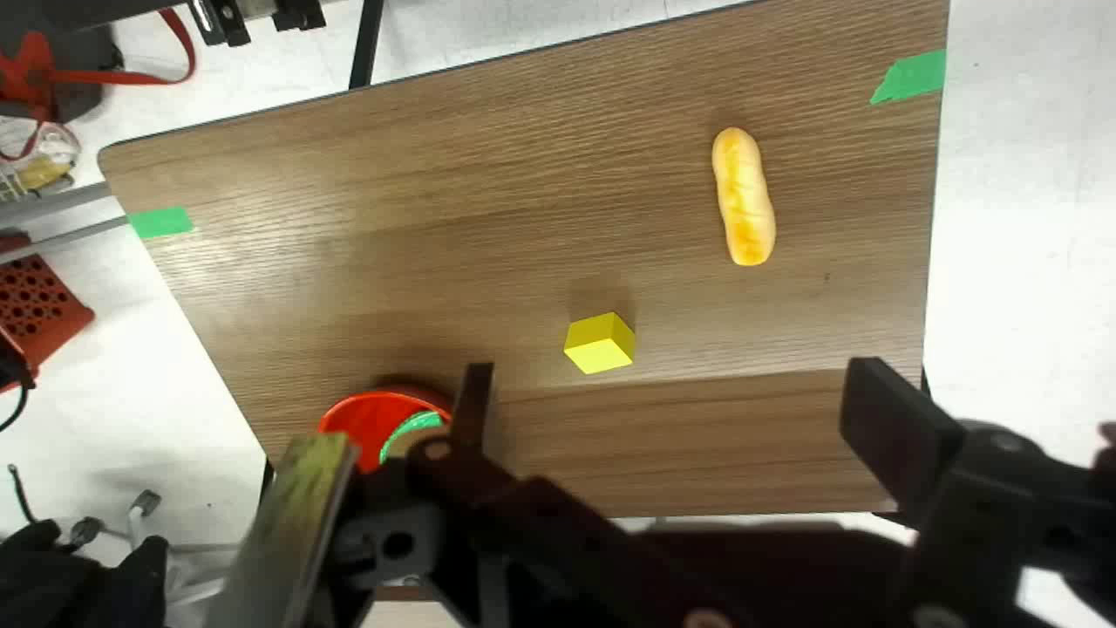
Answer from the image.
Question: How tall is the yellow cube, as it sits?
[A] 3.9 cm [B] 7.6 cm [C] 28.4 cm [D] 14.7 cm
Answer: A

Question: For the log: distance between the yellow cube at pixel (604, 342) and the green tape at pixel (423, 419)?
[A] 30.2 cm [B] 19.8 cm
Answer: B

